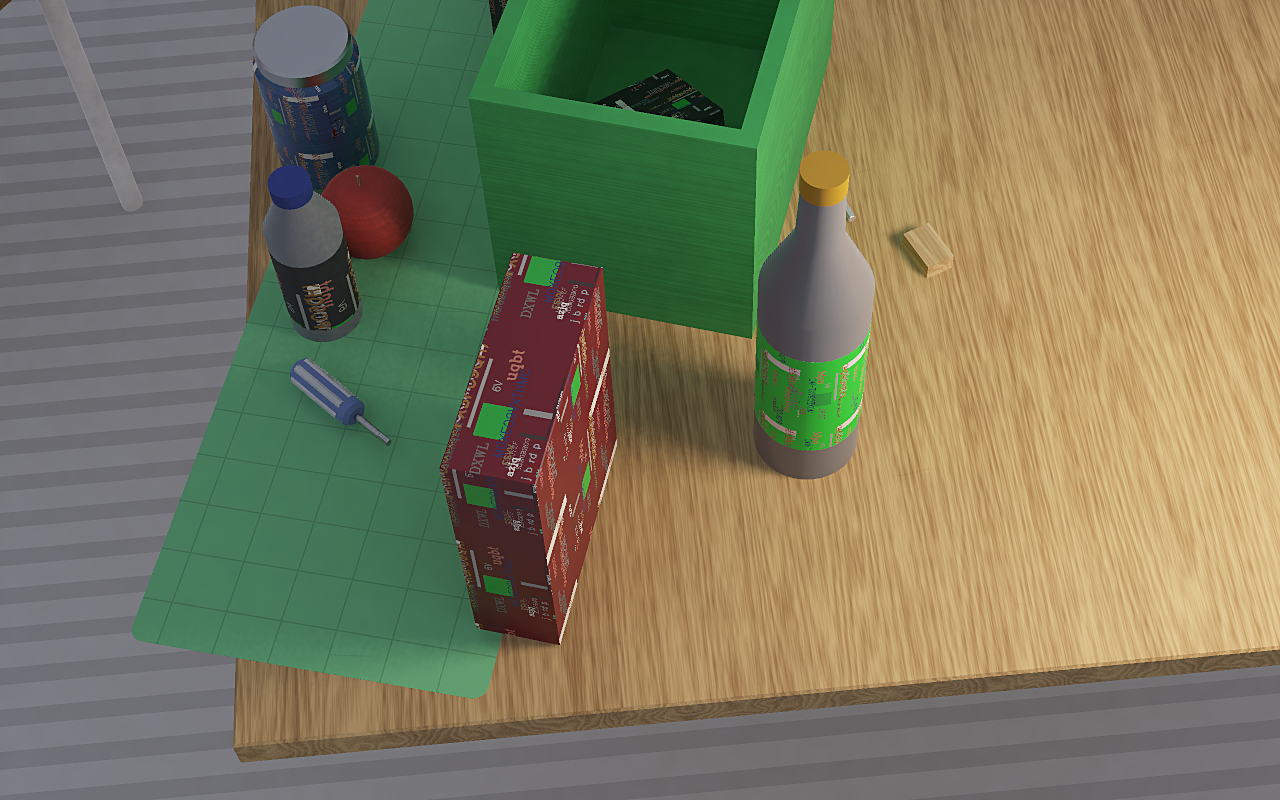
the bottle at [310, 258] ↔ the block at [927, 250] distance	1.5 feet
camera range to the block at [927, 250]	4.9 feet
the screwdriver at [332, 396] distance from lens	4.7 feet
viewer distance to the spot at pixel [1029, 590]	4.4 feet
depth diff the spot at pixel [115, 365] - the jar at [315, 92]	3.2 feet
camera-to-spot at pixel [820, 446] distance	4.5 feet
which farther the spot at pixel [480, 793] vs the spot at pixel [400, 59]	the spot at pixel [480, 793]
the jar at [315, 92] distance from the spot at pixel [841, 91]	1.4 feet
